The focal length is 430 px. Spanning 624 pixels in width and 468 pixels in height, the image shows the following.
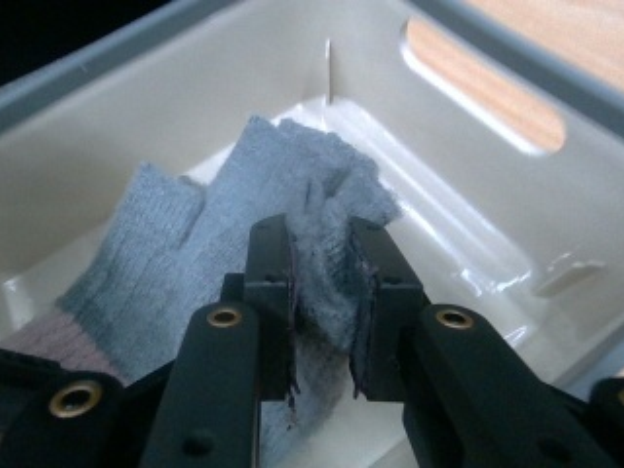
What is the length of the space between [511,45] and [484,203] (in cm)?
7.7

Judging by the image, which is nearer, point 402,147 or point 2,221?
point 2,221

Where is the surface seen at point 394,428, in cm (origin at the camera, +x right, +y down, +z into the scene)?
(3.3, 7.9, 17.6)

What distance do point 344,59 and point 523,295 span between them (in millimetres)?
148

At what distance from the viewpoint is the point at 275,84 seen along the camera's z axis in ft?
0.77

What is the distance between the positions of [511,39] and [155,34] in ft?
0.46

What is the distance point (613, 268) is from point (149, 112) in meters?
0.20

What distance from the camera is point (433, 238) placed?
215mm

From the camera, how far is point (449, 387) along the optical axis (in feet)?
0.20

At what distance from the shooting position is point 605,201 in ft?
0.52

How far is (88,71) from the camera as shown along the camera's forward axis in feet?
0.55

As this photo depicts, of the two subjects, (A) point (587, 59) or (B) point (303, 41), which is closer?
(B) point (303, 41)

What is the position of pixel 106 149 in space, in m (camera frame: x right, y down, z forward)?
(-0.099, -0.041, 0.196)

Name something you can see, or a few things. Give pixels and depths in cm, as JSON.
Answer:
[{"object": "bin", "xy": [543, 195], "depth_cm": 18.1}]

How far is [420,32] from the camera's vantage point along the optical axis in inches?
7.51

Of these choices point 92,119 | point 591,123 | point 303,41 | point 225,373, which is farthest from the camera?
point 303,41

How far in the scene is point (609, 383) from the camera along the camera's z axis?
63 millimetres

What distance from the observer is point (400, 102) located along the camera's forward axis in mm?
221
